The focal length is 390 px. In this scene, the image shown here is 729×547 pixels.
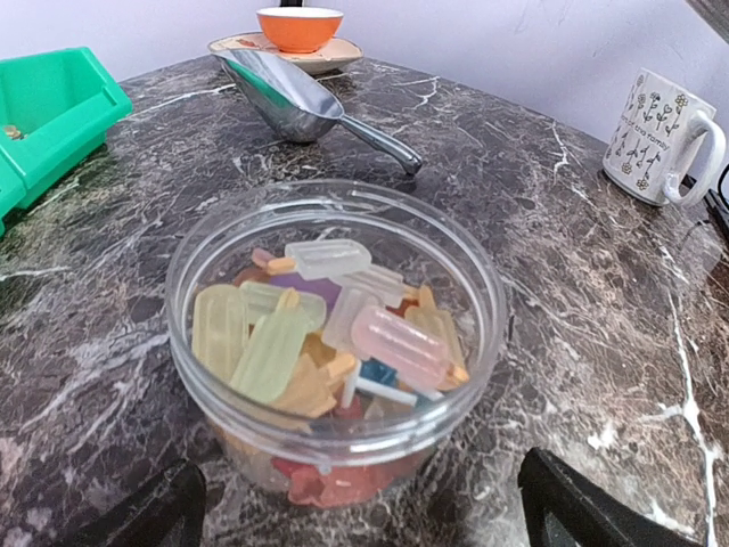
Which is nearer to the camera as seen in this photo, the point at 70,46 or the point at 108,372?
the point at 108,372

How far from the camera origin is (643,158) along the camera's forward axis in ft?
0.94

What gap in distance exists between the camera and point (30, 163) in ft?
0.53

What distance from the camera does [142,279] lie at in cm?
16.3

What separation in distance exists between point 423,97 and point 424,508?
0.41 metres

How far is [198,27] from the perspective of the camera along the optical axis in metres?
0.47

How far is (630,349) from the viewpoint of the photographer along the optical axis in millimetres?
168

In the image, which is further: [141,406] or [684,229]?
[684,229]

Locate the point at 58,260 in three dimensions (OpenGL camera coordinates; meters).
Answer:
(-0.154, 0.008, -0.163)

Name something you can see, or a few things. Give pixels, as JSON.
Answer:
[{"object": "clear round jar", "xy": [336, 342]}]

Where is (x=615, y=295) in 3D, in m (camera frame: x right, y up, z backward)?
(0.156, -0.012, -0.199)

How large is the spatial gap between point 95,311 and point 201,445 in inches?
3.19

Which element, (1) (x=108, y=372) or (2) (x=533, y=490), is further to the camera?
(1) (x=108, y=372)

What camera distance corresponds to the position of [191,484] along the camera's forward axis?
0.270ft

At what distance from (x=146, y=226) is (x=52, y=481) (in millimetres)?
138

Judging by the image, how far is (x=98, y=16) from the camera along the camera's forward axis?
0.33 m

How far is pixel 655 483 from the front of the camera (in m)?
0.11

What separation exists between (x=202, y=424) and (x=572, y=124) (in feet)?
1.98
